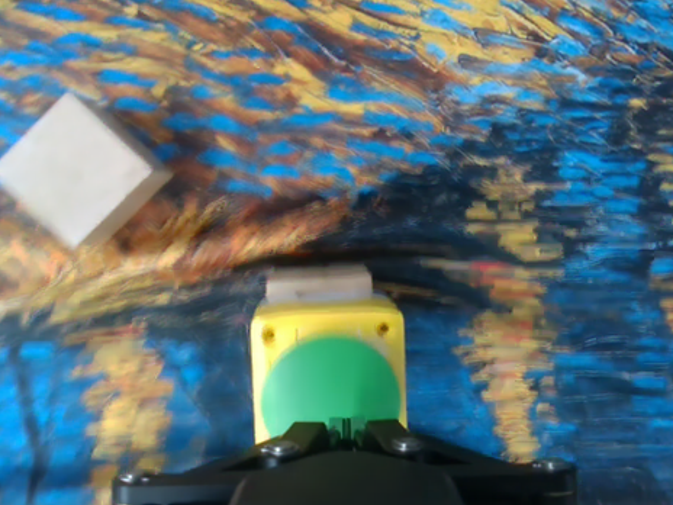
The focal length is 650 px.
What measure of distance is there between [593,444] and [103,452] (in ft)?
1.049

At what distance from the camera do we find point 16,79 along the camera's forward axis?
1.305 feet

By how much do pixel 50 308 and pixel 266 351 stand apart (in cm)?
18.8

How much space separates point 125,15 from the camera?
39.7 cm

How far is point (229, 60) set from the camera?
1.319 ft

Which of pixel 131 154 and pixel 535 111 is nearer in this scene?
pixel 131 154

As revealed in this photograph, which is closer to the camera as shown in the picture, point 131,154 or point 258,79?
point 131,154

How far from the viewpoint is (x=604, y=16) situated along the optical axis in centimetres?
41.0

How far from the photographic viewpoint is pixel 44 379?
417mm

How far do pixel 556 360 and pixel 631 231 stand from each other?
97mm

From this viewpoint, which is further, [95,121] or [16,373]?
[16,373]

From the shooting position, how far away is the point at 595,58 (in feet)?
1.350

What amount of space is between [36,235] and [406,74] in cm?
24.8

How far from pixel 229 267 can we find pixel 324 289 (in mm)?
80

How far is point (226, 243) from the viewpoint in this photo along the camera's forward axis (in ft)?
1.321

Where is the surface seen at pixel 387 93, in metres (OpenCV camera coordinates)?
(0.032, -0.099, 0.409)

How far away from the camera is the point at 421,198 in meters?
0.414

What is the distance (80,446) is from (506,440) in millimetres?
275

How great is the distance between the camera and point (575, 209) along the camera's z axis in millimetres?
419

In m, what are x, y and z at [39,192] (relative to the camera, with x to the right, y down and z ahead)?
(-0.154, -0.031, 0.347)

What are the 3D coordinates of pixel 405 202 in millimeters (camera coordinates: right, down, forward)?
(44, -32, 413)
